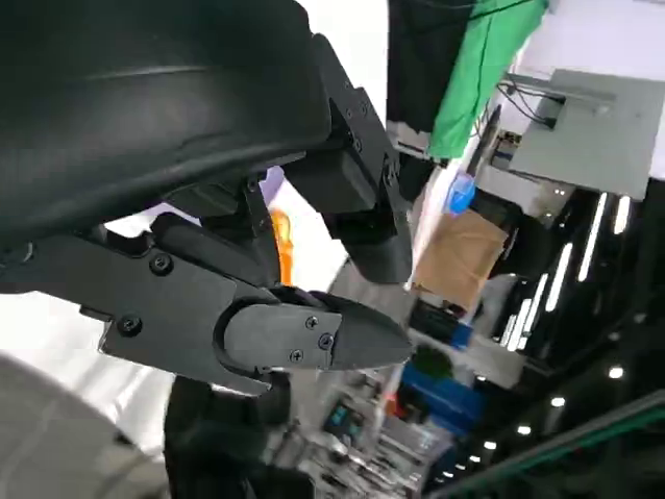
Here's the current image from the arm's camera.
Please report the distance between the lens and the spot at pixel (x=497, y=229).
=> around 1.39 m
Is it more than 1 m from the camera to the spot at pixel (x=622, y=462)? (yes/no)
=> yes
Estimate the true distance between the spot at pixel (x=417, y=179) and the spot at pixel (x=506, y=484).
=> around 4.63 m
